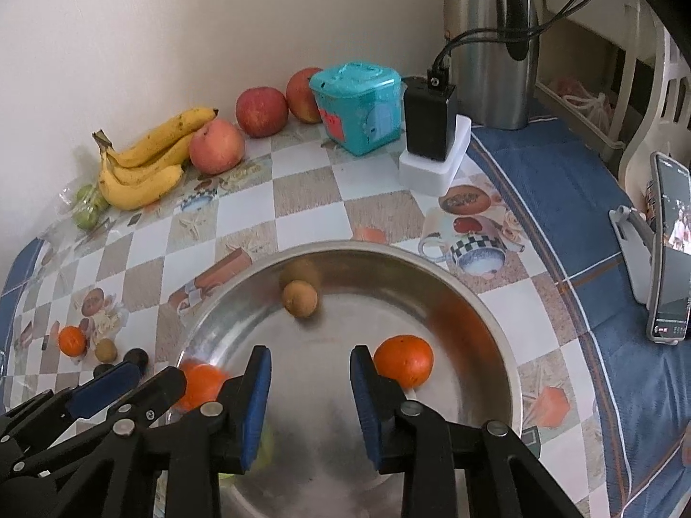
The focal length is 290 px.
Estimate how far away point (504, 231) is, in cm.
21.0
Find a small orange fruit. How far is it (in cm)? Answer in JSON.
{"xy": [403, 359], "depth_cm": 15.7}
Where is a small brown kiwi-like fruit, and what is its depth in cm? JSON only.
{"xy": [299, 296], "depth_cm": 20.5}
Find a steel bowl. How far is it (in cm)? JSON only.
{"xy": [313, 505], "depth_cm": 15.0}
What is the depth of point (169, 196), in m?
0.363
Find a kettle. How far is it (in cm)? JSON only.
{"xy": [477, 68], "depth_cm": 24.2}
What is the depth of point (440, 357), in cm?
17.7
